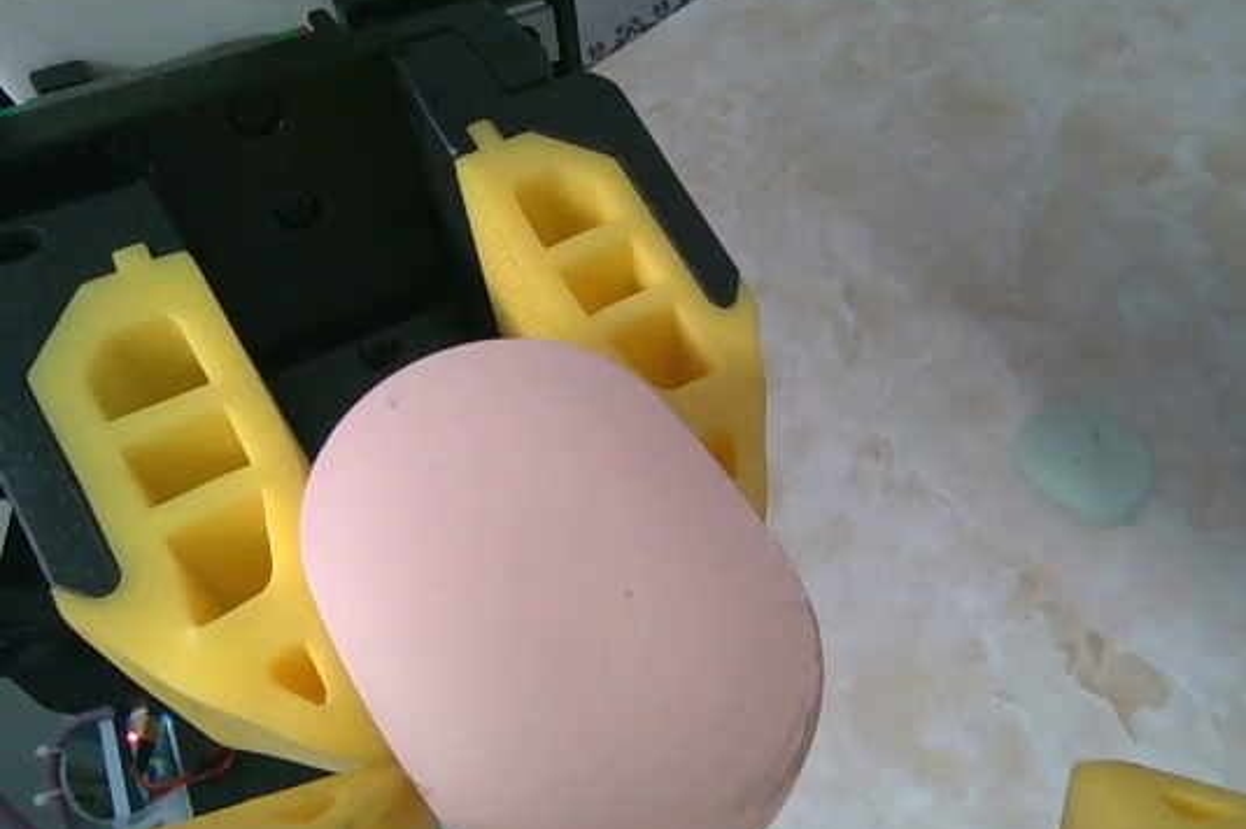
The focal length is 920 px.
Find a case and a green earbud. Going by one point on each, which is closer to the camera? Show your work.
Case: at (560, 639), depth ~ 8.0 cm
Green earbud: at (1086, 462), depth ~ 38.5 cm
Comparison: 8.0 < 38.5
Answer: case
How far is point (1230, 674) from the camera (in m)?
0.36
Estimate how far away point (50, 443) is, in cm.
9.2
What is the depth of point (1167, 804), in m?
0.08
